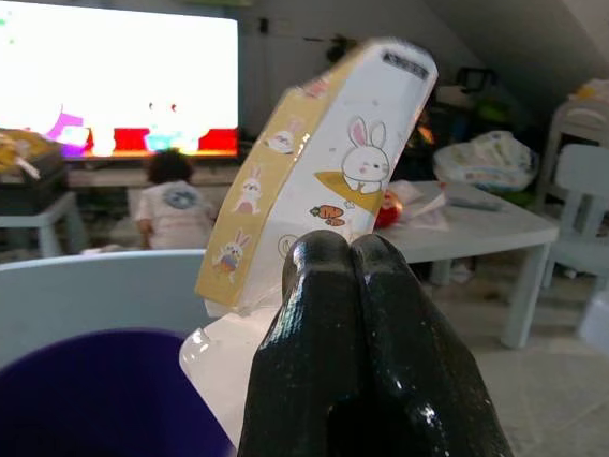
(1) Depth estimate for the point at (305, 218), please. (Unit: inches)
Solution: The depth is 5.5 inches.
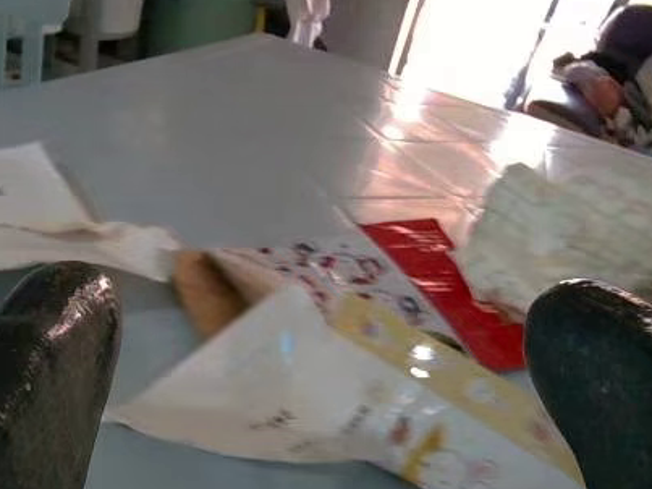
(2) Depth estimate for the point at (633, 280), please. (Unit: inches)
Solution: The depth is 13.6 inches.
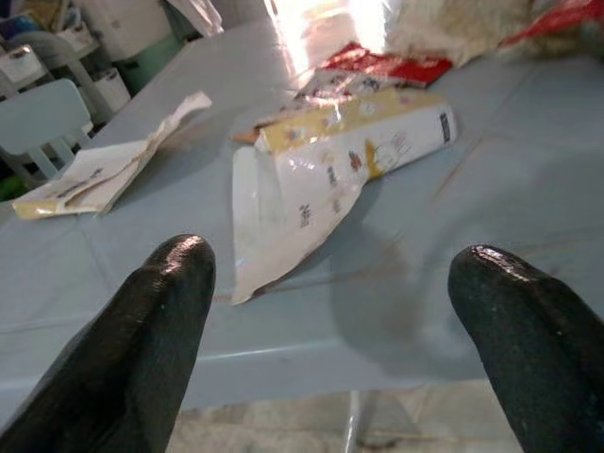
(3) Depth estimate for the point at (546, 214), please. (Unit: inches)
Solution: The depth is 6.4 inches.
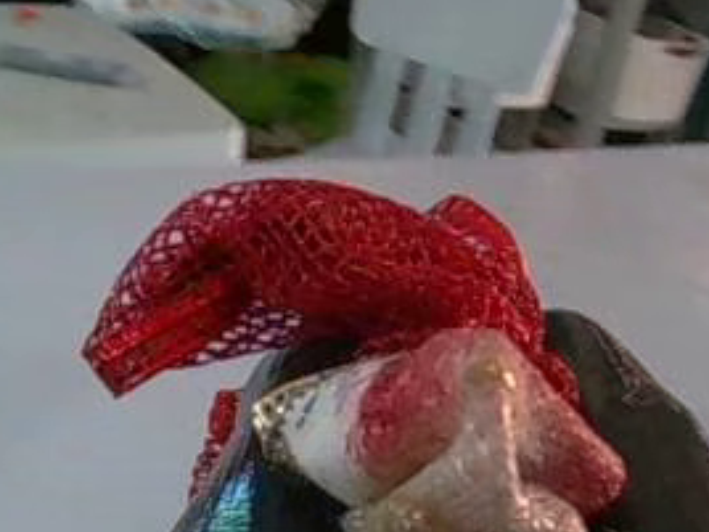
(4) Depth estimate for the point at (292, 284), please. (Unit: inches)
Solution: The depth is 2.9 inches.
